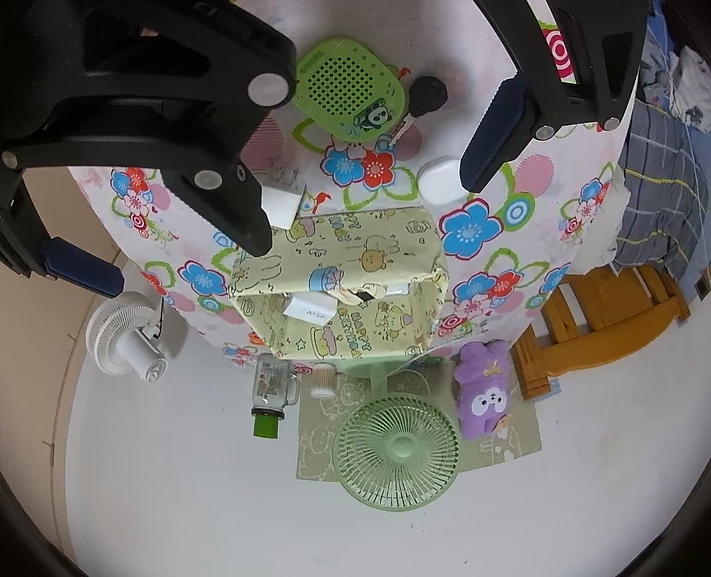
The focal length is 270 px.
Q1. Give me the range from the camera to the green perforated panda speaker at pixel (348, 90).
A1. Around 0.182 m.

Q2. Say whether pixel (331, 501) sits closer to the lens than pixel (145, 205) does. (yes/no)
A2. No.

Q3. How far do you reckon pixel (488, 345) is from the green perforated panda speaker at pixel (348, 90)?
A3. Around 0.569 m.

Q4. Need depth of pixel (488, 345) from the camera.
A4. Around 0.542 m.

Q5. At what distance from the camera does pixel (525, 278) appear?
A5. Around 0.373 m.

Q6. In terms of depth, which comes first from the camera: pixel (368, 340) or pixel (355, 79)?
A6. Pixel (355, 79).

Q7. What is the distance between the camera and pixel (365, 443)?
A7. Around 0.358 m.

